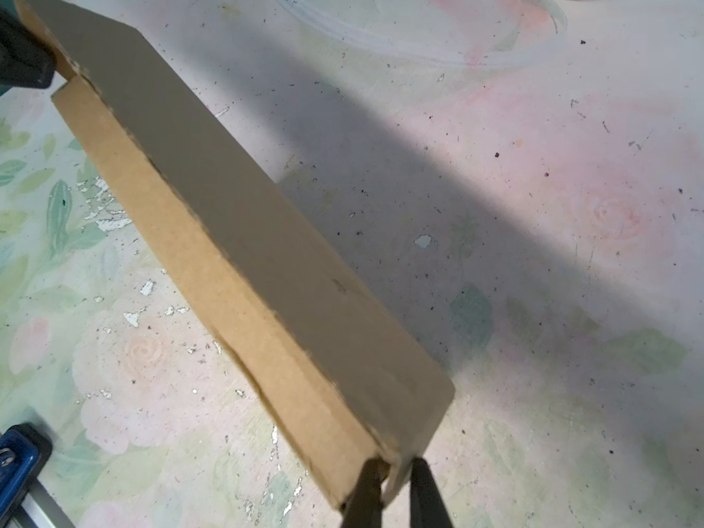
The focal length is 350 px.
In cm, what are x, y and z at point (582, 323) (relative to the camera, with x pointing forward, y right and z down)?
(22.9, 16.3, 3.9)

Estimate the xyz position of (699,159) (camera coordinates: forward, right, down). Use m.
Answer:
(0.239, 0.263, -0.075)

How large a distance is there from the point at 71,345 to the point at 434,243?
0.299 metres

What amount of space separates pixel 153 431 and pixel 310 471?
226 millimetres

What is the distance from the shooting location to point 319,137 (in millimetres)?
308

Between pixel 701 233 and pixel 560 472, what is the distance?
18.9cm

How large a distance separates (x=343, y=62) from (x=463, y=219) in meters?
0.174

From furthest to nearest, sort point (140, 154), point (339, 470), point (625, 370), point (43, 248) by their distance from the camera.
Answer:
point (43, 248) → point (625, 370) → point (140, 154) → point (339, 470)

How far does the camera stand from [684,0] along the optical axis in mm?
272

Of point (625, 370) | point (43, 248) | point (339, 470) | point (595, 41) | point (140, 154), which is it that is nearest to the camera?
point (339, 470)

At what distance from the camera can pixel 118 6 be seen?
1.280 ft

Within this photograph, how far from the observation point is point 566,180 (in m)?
0.256

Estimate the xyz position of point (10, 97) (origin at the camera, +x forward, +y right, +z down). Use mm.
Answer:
(385, -325, -150)

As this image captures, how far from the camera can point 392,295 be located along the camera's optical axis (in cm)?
26.1

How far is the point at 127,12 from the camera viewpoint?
38.6 cm

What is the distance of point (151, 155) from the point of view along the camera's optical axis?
129 millimetres

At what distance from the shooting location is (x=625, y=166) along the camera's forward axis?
0.249m

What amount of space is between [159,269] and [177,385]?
8.9 centimetres

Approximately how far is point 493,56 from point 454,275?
7.23 inches

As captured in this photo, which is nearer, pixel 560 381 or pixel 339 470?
pixel 339 470

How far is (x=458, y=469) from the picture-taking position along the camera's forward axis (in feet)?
0.735

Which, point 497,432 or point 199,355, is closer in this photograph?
point 497,432

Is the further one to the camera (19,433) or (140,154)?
(19,433)
